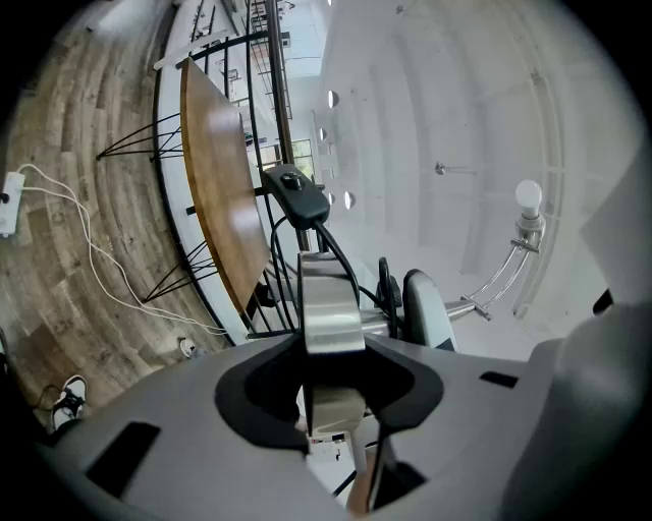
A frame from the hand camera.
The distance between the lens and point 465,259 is 89.6 inches.
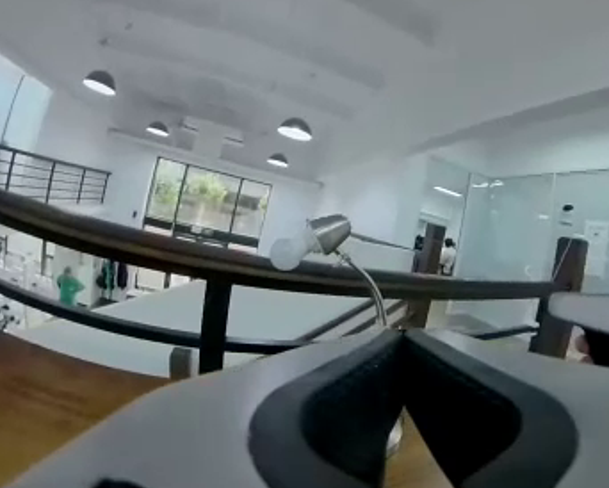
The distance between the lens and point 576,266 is 39.7 inches.
